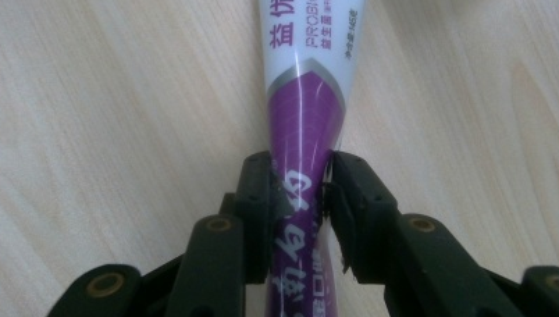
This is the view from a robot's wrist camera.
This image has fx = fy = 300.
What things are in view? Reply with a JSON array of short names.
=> ["white and purple tube", "black gripper fingers", "light wood-grain surface"]
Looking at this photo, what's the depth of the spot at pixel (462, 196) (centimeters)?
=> 13.3 cm.
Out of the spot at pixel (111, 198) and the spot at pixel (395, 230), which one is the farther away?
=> The spot at pixel (111, 198).
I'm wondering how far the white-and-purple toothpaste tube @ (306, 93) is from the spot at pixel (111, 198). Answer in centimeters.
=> 8.3 cm.
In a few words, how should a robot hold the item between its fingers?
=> Gently, without squeezing hard
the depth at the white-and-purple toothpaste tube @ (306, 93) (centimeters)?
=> 8.4 cm.
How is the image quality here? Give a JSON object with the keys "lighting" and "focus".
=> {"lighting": "a bit dim but even", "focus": "slightly soft"}
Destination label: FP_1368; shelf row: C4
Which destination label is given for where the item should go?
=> The destination label is FP_1368.
